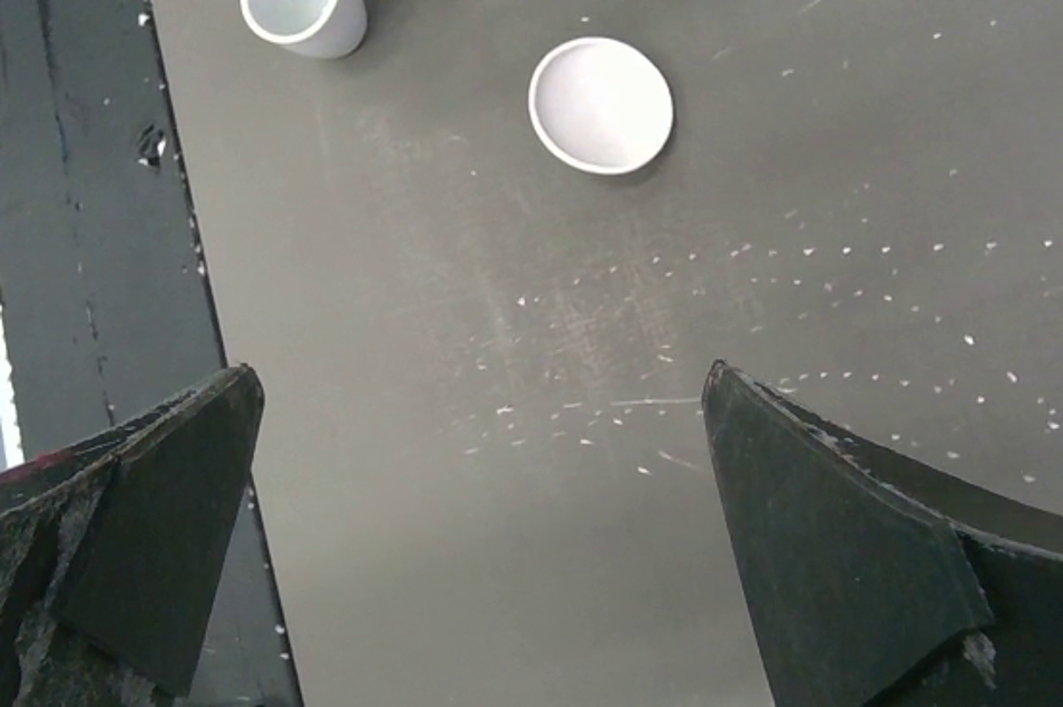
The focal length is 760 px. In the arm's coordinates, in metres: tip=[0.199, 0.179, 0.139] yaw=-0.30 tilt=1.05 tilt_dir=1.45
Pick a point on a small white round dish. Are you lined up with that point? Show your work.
Small white round dish: pixel (600, 98)
Going straight down, the gripper lands at: (593, 396)
Gap right in the image ≈ 0.006 m
Gap up in the image ≈ 0.108 m
Image right, in the arm's axes = (cos(yaw), sin(yaw)) = (cos(-0.30), sin(-0.30)) = (0.955, -0.296)
Image up, in the arm's axes = (-sin(yaw), cos(yaw)) = (0.296, 0.955)
Move = gap right × image right + gap up × image up = 0.006 × (0.955, -0.296) + 0.108 × (0.296, 0.955) = (0.038, 0.101) m
New position = tip + move = (0.199, 0.179) + (0.038, 0.101) = (0.237, 0.280) m
Length of the move = √(0.038² + 0.101²) = 0.108 m
Lined up (within 0.02 m)? 0.108 ≥ 0.02, so no
